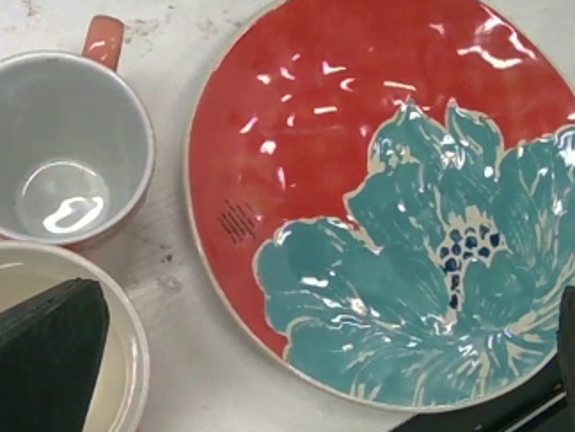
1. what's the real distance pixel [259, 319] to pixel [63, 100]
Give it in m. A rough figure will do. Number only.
0.12
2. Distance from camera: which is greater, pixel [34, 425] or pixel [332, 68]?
pixel [332, 68]
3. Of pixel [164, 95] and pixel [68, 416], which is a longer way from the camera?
pixel [164, 95]
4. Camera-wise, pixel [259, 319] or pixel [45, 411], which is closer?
pixel [45, 411]
